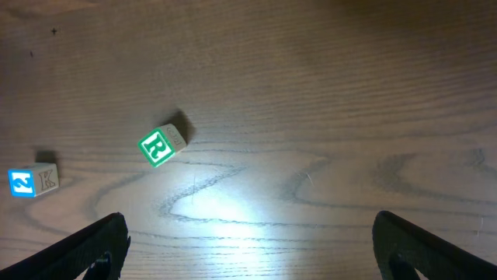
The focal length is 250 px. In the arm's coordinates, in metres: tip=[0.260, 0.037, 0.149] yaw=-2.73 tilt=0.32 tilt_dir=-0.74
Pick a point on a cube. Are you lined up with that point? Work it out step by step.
Cube: pixel (33, 180)
Spot straight below the gripper: (268, 151)
Gap right in the picture ≈ -0.246 m
Gap up in the picture ≈ -0.034 m
Picture right, in the arm's axes = (cos(yaw), sin(yaw)) = (cos(-2.73), sin(-2.73)) = (-0.916, -0.400)
Picture up, in the arm's axes = (-sin(yaw), cos(yaw)) = (0.400, -0.916)
Move = gap right * picture right + gap up * picture up = -0.246 * (-0.916, -0.400) + (-0.034) * (0.400, -0.916) = (0.212, 0.130) m
Goal = tip + move = (0.260, 0.037) + (0.212, 0.130) = (0.472, 0.167) m
Distance to move = sqrt(0.212^2 + 0.130^2) = 0.249 m
Lined up (within 0.02 m)? 0.249 >= 0.02, so no
